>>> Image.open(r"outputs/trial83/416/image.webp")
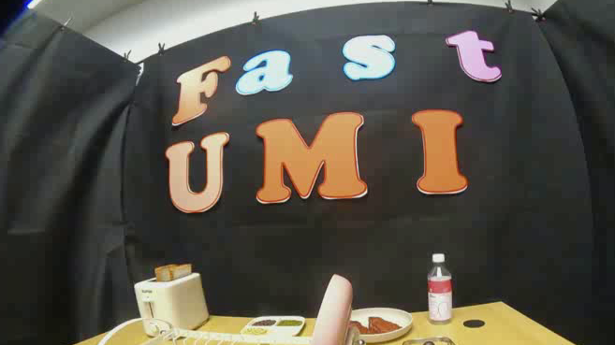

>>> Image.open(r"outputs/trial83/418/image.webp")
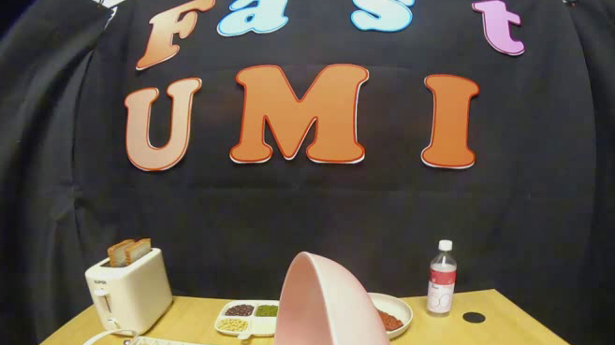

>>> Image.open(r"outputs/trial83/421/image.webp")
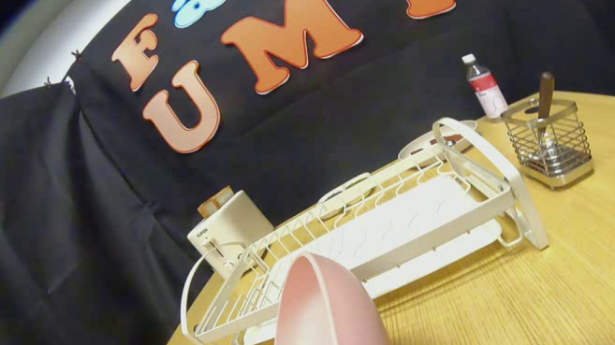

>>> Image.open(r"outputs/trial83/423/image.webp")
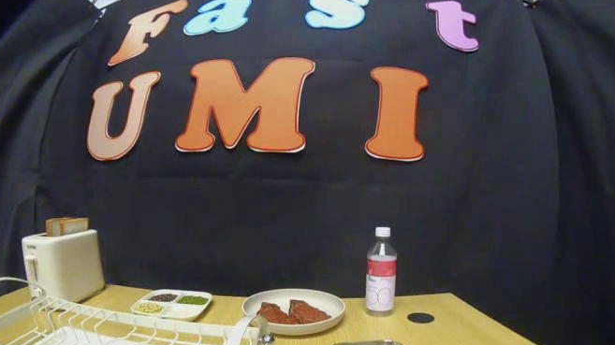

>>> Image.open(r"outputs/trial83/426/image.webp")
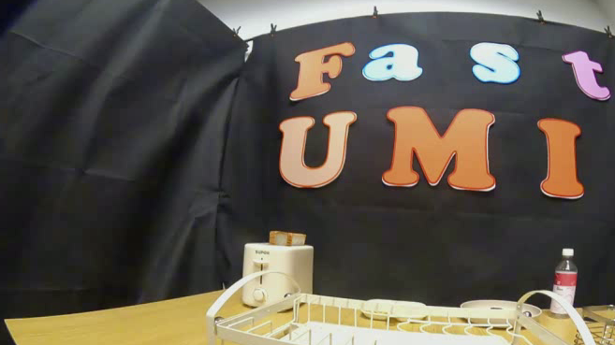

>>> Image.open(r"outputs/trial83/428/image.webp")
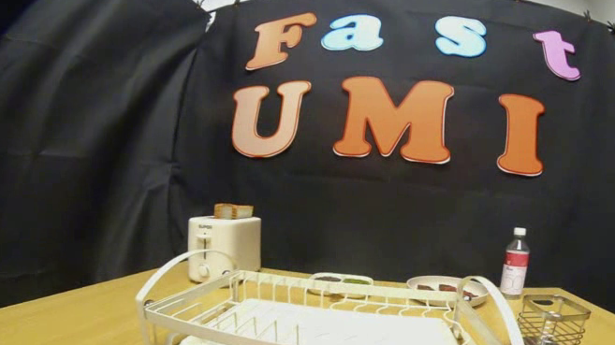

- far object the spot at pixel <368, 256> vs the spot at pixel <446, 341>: The spot at pixel <368, 256>.
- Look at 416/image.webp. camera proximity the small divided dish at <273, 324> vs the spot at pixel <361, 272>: The small divided dish at <273, 324>.
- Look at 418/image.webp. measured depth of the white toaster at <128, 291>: 486 mm.
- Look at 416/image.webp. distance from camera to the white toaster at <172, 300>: 628 mm.
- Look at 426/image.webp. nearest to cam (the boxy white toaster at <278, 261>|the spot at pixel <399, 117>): The boxy white toaster at <278, 261>.
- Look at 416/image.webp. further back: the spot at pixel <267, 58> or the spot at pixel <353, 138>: The spot at pixel <267, 58>.
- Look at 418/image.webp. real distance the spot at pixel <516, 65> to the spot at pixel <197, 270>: 1190 mm.
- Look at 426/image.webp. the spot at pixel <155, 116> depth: 992 mm.
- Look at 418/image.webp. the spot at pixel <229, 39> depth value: 831 mm.
